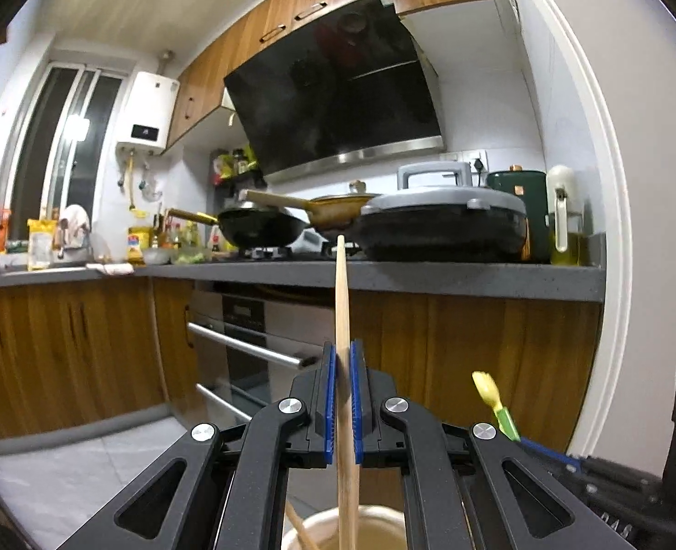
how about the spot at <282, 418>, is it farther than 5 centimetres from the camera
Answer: Yes
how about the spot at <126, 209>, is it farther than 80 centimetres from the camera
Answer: Yes
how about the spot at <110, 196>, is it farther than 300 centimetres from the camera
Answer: No
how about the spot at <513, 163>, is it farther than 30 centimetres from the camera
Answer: Yes
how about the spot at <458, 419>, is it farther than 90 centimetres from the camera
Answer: No
